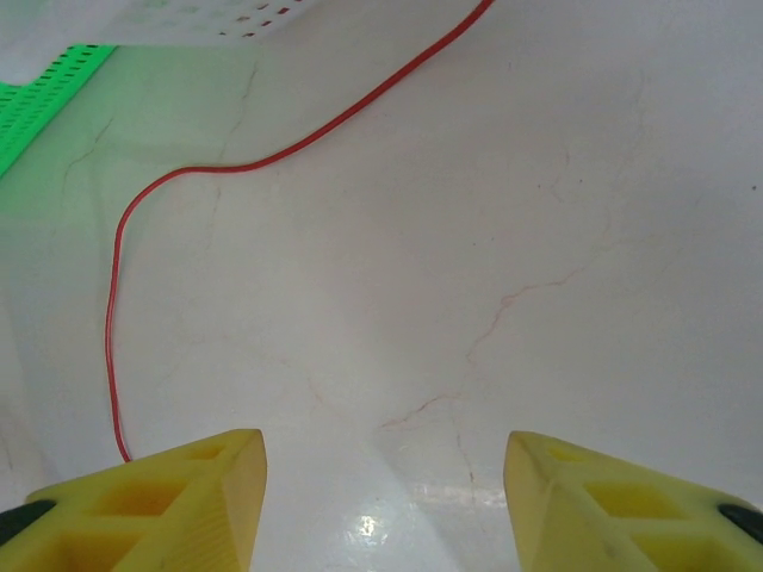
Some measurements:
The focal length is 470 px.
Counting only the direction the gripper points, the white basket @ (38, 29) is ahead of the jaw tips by 8.7 cm.
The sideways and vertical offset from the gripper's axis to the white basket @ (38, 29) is 10.3 cm to the left and 7.8 cm up.
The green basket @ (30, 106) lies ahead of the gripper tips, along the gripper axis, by 23.7 cm.
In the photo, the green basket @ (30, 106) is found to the left of the gripper.
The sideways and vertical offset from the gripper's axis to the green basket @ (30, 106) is 22.1 cm to the left and 4.2 cm up.
